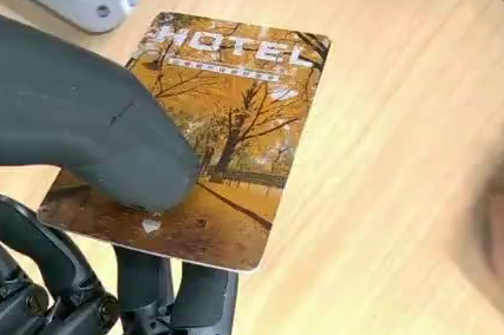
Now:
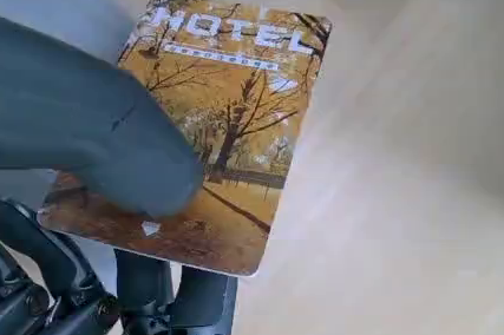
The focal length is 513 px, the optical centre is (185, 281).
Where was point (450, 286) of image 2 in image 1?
[363, 23]
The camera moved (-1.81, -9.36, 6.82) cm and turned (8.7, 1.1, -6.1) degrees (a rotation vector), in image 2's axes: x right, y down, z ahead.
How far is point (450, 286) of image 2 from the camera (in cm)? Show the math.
Same point in image 1: (363, 23)
Lens distortion: small
Without the rotation = (363, 23) rotated by (-8.7, -1.1, 6.1) degrees = (363, 134)
Parallax in y = 134 - 286 = -152 px
Pixels from centre = 134 - 281 = -147 px
Depth = (focal length * move down - pixels from centre * move ahead) / parallax = (513 * (-9.36) - (-147) * 6.82) / (-152) = (-4801.68 - (-1002.54)) / (-152) = -3799.14 / (-152) = 25.0 cm
